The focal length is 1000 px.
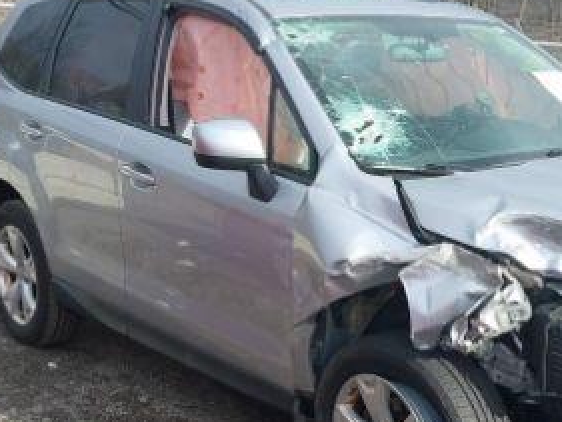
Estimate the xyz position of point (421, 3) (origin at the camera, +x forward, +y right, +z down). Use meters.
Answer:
(4.68, 0.65, -0.96)

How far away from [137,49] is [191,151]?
28.8 inches

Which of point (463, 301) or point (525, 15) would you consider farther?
point (525, 15)

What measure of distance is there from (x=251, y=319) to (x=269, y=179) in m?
0.58

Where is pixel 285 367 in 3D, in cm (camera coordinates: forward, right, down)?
(383, 1, 59)

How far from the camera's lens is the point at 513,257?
122 inches

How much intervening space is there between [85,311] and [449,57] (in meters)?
2.19

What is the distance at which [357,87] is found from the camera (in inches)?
153

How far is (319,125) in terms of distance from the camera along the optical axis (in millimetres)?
3708

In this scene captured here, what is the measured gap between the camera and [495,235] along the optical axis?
3164mm

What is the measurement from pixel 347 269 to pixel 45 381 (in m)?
2.42

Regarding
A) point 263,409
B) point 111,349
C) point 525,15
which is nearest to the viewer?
point 263,409

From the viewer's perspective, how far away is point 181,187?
13.7 ft

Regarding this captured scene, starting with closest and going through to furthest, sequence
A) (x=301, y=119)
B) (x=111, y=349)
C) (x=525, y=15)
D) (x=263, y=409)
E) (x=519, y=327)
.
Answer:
1. (x=519, y=327)
2. (x=301, y=119)
3. (x=263, y=409)
4. (x=111, y=349)
5. (x=525, y=15)

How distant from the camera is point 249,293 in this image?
12.8 ft

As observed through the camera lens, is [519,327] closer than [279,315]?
Yes

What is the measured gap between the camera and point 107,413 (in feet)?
15.8

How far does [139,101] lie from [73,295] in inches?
44.7

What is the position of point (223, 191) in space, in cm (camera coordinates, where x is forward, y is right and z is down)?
(396, -22, -7)

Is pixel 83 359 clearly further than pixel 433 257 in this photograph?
Yes

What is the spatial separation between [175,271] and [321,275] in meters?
0.97

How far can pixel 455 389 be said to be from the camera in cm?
316

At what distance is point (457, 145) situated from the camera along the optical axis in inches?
150
